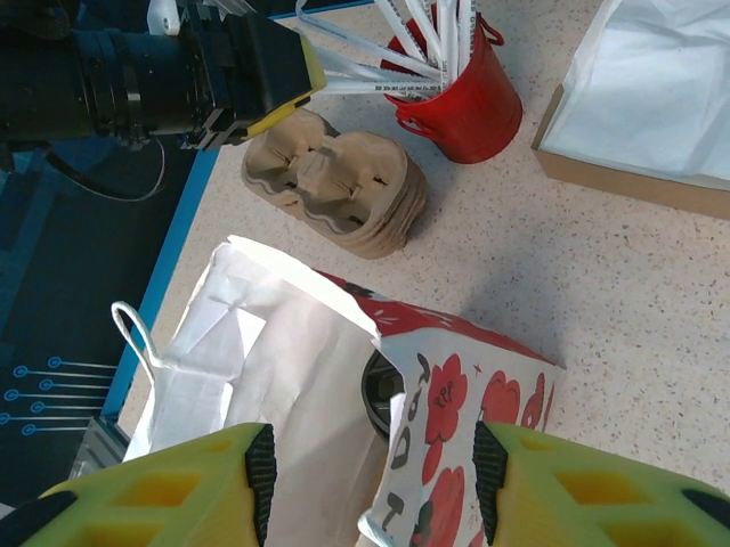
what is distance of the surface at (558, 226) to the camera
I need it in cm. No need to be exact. 39 centimetres
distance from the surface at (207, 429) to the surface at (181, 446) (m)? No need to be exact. 0.19 metres
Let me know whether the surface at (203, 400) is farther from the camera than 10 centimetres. yes
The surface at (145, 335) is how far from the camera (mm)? 231 millimetres
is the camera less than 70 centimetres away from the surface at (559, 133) yes
